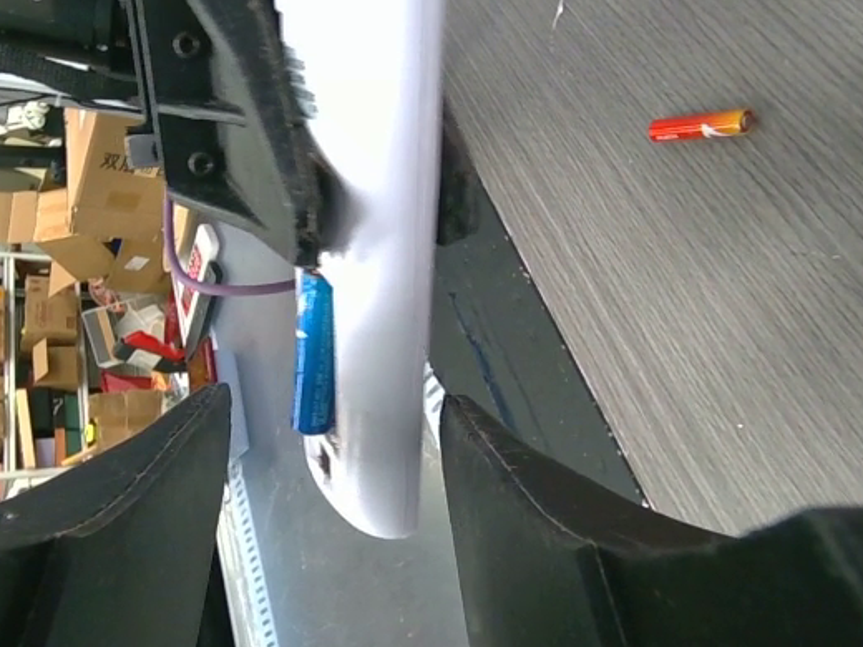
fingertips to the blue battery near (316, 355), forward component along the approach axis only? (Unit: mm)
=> 6 mm
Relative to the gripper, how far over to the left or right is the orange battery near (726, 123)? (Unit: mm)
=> right 158 mm
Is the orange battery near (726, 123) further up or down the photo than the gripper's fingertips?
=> up
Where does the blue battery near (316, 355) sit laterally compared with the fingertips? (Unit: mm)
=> left 4 mm
